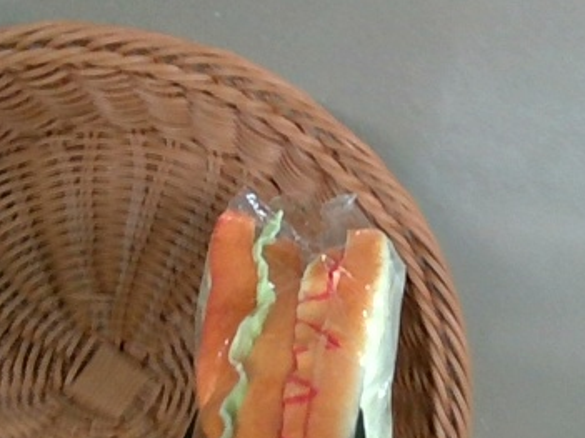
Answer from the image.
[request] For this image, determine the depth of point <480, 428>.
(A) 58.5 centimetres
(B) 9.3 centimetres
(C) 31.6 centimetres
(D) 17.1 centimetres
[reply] (C) 31.6 centimetres
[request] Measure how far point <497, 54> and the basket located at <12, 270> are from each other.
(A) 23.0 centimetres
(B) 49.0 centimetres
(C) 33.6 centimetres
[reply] (A) 23.0 centimetres
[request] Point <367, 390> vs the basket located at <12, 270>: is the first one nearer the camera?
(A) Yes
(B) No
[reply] (A) Yes
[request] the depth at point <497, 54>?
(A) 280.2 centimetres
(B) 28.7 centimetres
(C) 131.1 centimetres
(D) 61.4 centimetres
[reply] (B) 28.7 centimetres
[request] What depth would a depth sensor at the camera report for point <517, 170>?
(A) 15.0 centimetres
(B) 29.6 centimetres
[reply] (B) 29.6 centimetres
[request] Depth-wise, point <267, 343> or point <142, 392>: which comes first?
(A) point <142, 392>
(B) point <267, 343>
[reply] (B) point <267, 343>
